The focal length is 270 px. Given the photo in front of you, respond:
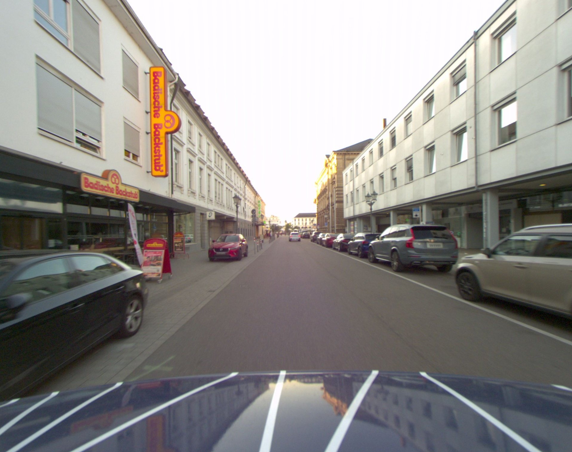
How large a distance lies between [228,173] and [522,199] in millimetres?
28741

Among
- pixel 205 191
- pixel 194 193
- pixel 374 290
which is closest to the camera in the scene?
pixel 374 290

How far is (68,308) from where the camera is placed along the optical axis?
9.66ft

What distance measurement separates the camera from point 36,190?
6719 millimetres

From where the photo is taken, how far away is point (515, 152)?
39.5 ft

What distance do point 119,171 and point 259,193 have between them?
57.3m

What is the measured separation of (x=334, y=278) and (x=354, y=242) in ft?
26.7

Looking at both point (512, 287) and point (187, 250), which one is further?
point (187, 250)

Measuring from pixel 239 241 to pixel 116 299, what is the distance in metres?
12.4

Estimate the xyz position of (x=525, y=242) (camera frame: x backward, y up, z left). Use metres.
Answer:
(-4.67, -0.29, -4.09)

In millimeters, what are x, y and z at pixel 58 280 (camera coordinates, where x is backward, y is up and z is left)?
(-3097, -628, 2624)

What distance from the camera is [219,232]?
3794cm

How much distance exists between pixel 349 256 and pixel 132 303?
1451 cm

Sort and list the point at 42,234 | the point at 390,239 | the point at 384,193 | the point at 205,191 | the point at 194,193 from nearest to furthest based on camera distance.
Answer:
the point at 42,234 < the point at 390,239 < the point at 194,193 < the point at 205,191 < the point at 384,193

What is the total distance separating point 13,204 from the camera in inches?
285

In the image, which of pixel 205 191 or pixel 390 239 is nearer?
pixel 390 239

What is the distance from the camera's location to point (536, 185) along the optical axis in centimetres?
1249

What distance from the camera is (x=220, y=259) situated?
14639 mm

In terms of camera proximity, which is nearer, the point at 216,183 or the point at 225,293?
the point at 225,293

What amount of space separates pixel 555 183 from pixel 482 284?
35.4ft

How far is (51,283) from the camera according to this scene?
2969mm

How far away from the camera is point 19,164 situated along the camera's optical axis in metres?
6.98

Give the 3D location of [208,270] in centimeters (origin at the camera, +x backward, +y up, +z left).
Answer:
(-1223, -204, 352)
